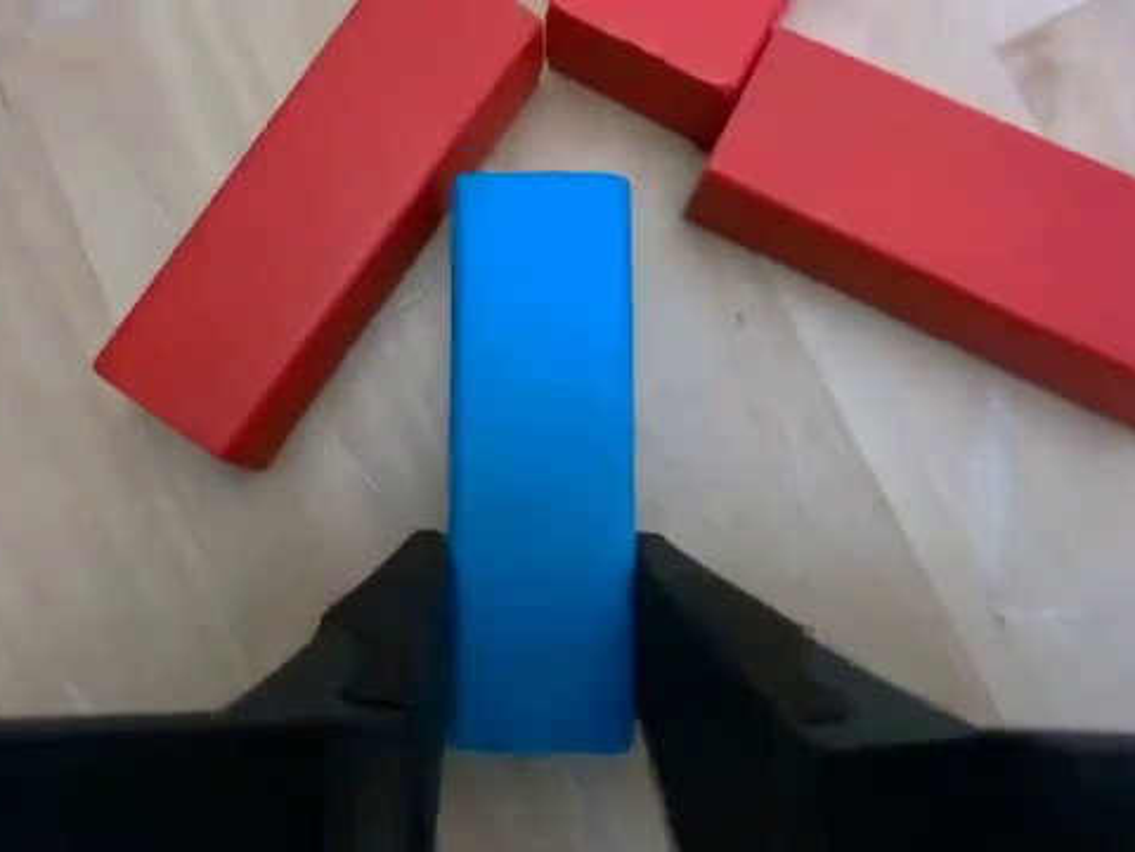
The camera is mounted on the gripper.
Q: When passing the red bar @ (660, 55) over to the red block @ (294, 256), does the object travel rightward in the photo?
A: no
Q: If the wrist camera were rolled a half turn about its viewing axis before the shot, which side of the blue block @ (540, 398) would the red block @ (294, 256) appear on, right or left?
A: right
